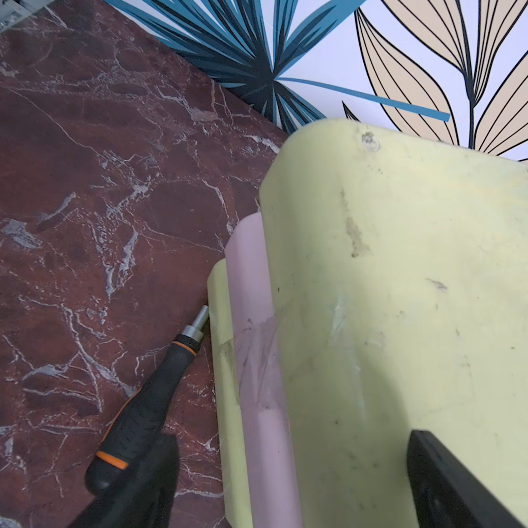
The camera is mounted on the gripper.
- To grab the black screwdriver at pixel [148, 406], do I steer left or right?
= left
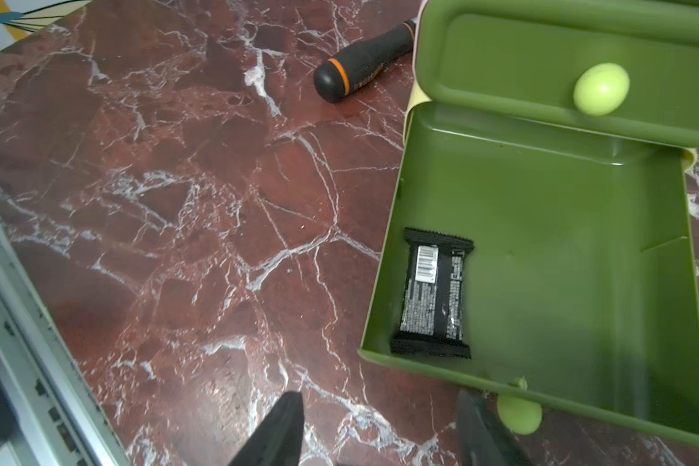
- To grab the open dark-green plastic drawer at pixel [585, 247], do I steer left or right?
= right
